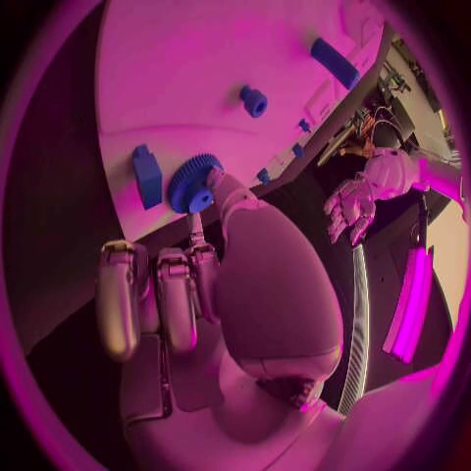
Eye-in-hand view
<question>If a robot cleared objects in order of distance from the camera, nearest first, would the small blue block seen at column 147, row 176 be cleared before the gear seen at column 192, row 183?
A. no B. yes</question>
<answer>B</answer>
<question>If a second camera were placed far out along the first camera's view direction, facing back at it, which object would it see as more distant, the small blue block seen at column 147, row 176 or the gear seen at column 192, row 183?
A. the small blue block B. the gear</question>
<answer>A</answer>
